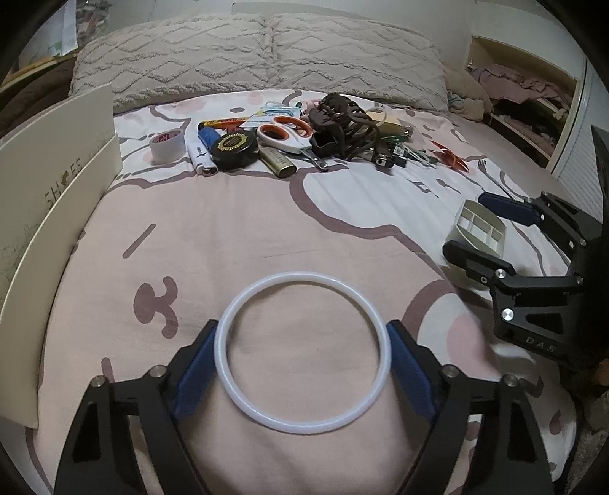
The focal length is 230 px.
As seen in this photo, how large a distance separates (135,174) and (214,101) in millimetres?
223

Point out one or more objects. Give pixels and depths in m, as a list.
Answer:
- pink bedspread (228, 244): 0.143 m

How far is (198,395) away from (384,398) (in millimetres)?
80

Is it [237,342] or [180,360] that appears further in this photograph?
[237,342]

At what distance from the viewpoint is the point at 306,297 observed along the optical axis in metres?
0.122

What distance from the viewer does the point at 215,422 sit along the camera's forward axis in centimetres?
7.7

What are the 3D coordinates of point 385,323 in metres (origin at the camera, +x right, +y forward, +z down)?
(0.044, 0.115, 0.032)

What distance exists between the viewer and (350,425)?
0.265 feet

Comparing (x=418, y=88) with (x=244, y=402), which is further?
(x=418, y=88)

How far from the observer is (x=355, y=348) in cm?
10.5

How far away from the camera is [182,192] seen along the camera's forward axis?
178 millimetres

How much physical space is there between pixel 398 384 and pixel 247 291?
0.089 meters

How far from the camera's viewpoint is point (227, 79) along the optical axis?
444 mm

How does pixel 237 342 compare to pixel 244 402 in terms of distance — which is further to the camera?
pixel 237 342

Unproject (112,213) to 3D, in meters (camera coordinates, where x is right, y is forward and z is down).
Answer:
(-0.170, 0.156, -0.043)

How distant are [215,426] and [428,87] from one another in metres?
0.981

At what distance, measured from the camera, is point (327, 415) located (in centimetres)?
8.4

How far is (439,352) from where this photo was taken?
104mm
